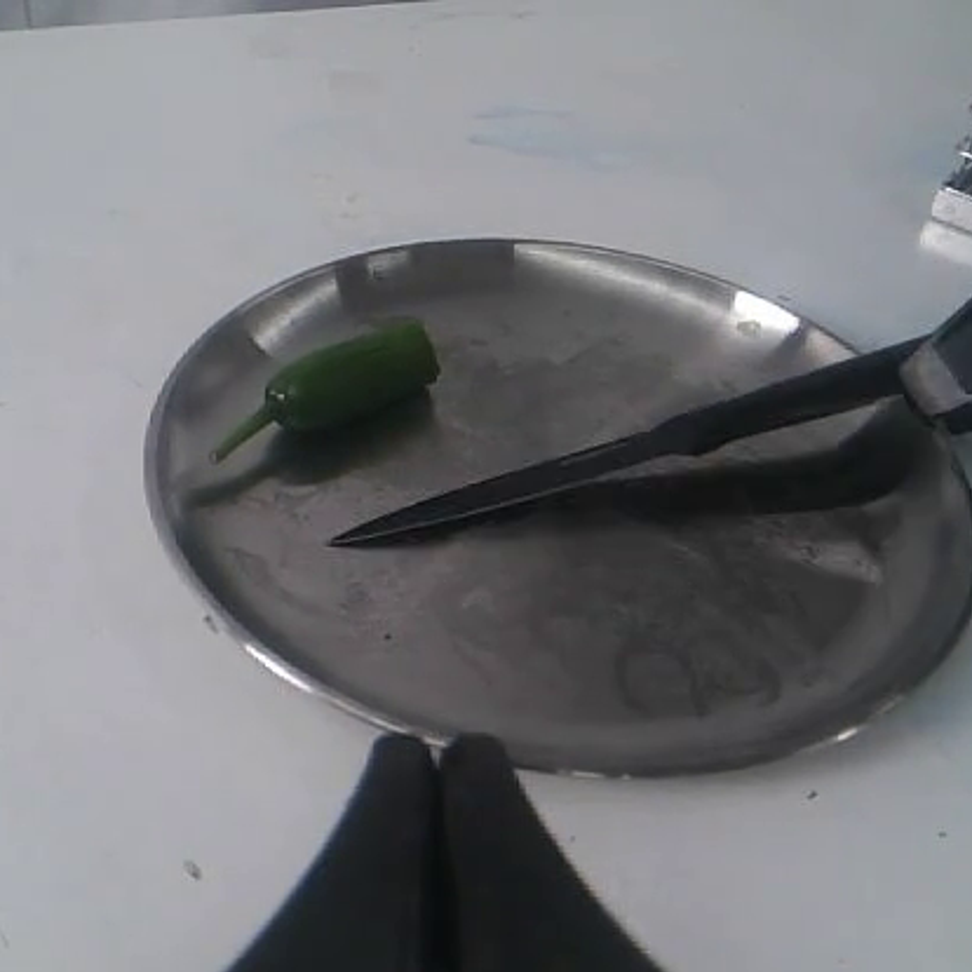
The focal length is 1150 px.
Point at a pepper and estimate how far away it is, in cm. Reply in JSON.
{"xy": [353, 374], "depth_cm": 37.9}
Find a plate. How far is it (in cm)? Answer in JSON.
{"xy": [613, 684], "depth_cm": 30.3}
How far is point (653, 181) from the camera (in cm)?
57.1
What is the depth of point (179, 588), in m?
0.324
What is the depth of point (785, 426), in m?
0.374
